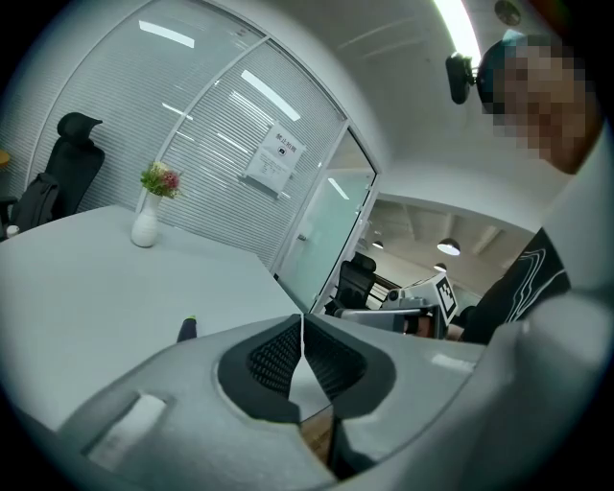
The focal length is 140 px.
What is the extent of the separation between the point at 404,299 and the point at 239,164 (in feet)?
3.728

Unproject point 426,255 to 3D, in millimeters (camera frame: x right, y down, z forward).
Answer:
(4548, 425, 4560)

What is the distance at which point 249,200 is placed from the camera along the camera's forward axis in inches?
40.08

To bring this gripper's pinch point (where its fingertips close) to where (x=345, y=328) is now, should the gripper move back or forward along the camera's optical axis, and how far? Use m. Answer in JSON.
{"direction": "back", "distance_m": 0.027}

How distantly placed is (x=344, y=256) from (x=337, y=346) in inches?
75.31

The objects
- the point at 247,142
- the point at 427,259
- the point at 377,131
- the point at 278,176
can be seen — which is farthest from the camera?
the point at 427,259

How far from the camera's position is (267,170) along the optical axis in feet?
3.306

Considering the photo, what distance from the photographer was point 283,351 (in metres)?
0.082

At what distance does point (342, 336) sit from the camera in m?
0.074

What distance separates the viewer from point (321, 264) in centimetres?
206.7

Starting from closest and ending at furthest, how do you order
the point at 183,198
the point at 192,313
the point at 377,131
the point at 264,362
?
the point at 264,362
the point at 192,313
the point at 183,198
the point at 377,131

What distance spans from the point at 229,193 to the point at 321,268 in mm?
1531

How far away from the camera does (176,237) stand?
0.623 metres

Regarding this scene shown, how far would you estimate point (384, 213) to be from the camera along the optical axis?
14.309 ft

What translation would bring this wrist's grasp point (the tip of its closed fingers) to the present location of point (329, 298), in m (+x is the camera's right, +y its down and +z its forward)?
(0.326, 0.734, 1.891)

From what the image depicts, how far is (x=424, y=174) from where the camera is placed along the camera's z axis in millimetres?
1617

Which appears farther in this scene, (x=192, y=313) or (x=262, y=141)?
(x=262, y=141)

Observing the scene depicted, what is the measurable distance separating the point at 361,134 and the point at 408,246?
5.053 m

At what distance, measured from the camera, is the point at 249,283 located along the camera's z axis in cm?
60.7

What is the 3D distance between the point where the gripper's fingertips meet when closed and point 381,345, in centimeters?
5.9

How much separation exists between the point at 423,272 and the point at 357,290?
4893 mm

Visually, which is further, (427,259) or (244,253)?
(427,259)

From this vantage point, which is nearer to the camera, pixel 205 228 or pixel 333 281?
pixel 205 228

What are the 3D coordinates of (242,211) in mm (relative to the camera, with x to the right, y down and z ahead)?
(-476, -245, 1008)

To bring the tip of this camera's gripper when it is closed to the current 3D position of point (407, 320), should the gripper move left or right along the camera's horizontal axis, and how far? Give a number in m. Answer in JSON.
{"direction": "right", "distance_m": 0.121}

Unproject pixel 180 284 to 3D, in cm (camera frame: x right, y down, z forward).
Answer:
(-39.0, 12.5, 35.9)

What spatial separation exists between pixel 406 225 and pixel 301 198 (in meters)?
4.432
